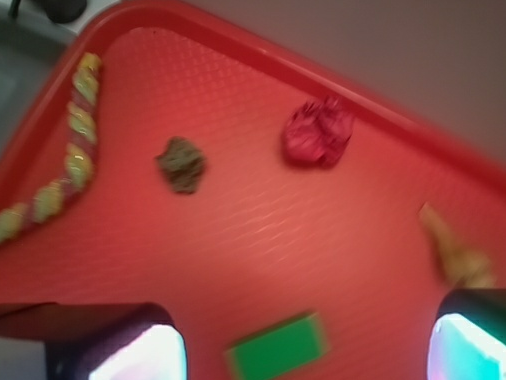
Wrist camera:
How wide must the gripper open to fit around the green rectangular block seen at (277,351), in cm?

Best guess: 3.7 centimetres.

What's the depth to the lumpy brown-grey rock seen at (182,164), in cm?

25.1 centimetres, roughly.

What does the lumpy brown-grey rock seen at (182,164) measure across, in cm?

My estimate is 3.6 centimetres.

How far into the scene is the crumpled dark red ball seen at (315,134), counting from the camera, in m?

That's 0.270 metres.

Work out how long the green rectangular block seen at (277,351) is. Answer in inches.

Estimated 3.0 inches.

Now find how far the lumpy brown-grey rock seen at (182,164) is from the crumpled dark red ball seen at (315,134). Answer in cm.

10.8 centimetres

